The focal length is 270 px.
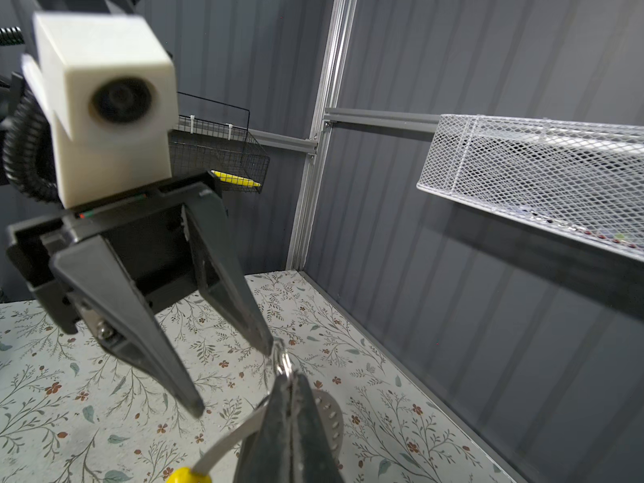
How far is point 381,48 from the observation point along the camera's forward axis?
65.4 cm

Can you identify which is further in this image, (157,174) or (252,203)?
(252,203)

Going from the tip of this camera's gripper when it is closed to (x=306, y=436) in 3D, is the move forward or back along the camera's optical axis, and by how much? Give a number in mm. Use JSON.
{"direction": "back", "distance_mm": 28}

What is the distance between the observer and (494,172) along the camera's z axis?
38.7 centimetres

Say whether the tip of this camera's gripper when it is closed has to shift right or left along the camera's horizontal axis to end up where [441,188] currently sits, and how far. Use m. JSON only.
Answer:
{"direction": "right", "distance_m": 0.189}

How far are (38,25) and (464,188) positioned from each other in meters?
0.442

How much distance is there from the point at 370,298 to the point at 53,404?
62.5 cm

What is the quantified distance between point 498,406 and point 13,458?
2.276ft

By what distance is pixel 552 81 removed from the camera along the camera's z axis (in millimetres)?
424

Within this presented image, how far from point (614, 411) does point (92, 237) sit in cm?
59.0

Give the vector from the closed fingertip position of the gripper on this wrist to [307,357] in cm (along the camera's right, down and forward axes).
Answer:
(-2.2, 17.3, 46.4)

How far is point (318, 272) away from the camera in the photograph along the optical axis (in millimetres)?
882

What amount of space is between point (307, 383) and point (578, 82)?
530 mm

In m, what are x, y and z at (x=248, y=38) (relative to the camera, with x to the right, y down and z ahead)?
(-0.177, -0.455, 0.620)

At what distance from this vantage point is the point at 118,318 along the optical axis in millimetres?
99

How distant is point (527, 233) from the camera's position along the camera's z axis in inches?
17.92

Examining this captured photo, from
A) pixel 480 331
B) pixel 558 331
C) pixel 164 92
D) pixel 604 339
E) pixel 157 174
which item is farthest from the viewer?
pixel 480 331

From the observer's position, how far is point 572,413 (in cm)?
42.8

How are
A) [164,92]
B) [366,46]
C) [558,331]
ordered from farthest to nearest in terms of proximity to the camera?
[366,46], [558,331], [164,92]

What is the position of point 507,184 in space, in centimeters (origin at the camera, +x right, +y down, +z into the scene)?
(23.5, -6.9, 37.6)

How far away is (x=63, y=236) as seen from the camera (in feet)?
0.362

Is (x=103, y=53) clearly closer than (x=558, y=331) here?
Yes

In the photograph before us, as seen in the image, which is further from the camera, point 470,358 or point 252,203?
point 252,203

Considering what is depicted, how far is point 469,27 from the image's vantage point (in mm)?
503

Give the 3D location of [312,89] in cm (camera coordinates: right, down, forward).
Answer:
(-3.3, -40.5, 76.3)

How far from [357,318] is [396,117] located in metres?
0.477

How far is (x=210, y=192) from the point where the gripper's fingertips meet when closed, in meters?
0.105
